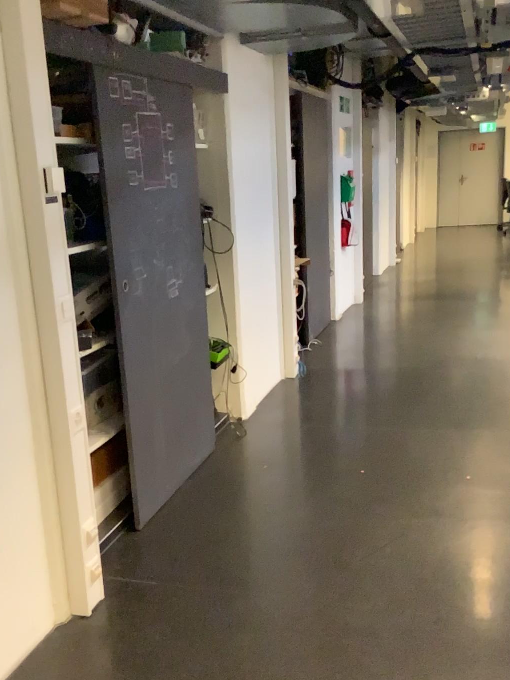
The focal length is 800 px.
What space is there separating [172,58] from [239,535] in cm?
220

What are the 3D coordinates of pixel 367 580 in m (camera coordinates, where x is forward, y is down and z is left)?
(2.90, 0.88, -0.41)

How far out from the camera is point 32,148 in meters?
2.47

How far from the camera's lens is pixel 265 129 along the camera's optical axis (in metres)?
5.05

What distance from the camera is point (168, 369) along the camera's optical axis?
12.3 ft

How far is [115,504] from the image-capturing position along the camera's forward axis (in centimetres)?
330

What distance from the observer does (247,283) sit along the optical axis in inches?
192

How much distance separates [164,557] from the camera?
314cm

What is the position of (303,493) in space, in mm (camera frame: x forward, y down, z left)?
(3710, 721, -227)

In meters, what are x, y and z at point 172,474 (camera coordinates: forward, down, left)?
(3.83, 0.65, 0.40)

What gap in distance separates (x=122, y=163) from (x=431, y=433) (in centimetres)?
228

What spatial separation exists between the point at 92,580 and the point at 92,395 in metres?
0.81

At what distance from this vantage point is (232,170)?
4.71 meters

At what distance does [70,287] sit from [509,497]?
214cm

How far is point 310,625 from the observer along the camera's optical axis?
2621 millimetres

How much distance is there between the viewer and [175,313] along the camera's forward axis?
3.87 m
